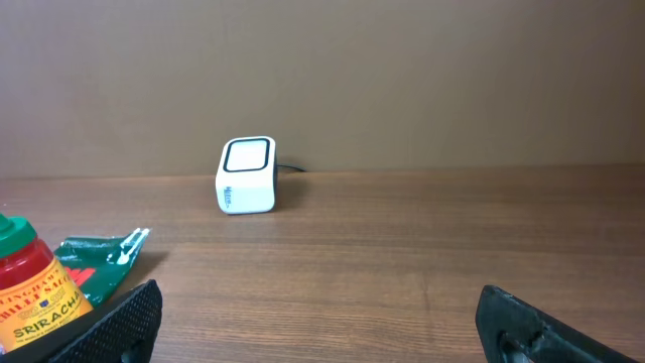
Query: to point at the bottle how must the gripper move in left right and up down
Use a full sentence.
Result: To aim the arm at the bottle, jog it 0.193 metres left and 0.100 metres down.
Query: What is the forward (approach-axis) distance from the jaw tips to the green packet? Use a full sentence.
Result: Measured along the approach axis, the fingertips are short of the green packet by 0.251 metres.
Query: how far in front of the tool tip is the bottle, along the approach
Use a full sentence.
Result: The axial distance from the jaws to the bottle is 0.097 metres.
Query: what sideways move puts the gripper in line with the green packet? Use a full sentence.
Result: To be in line with the green packet, the fingertips should slide 0.277 metres left.
